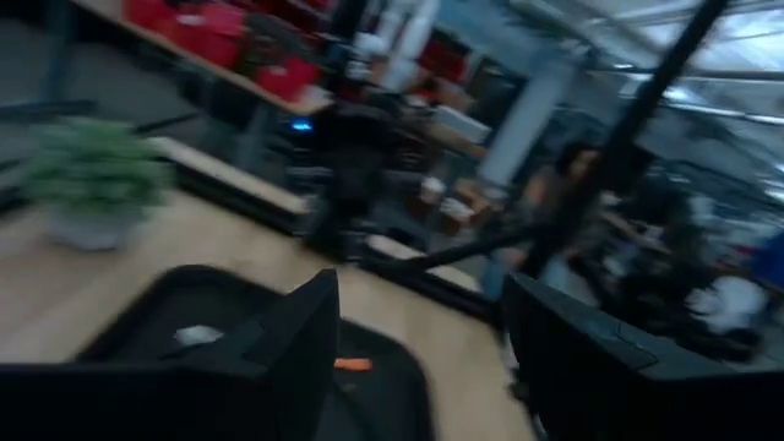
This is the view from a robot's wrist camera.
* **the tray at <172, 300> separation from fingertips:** 0.44 m.
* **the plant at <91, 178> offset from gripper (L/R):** 0.33 m to the left.
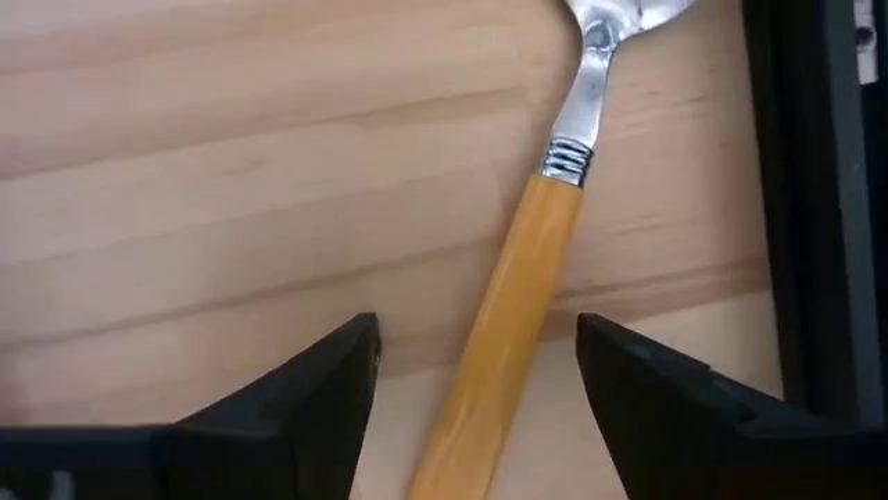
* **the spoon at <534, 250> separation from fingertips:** 0.02 m.
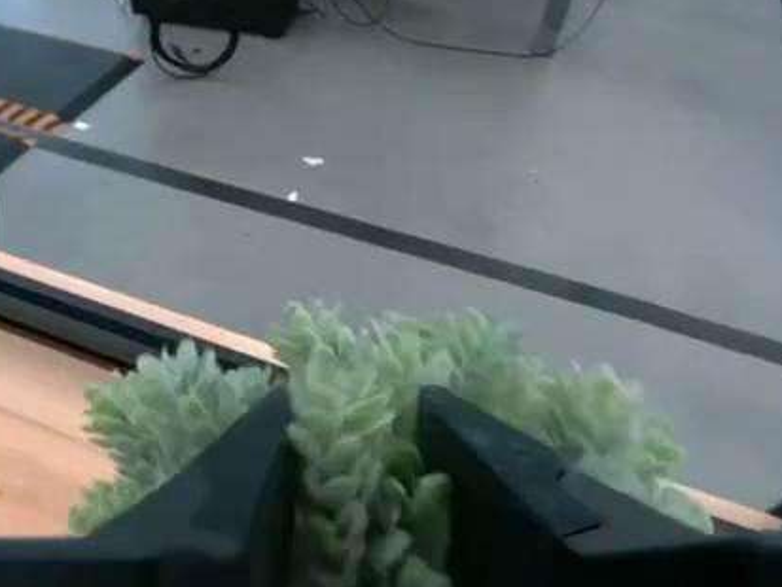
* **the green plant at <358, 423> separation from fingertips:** 0.01 m.
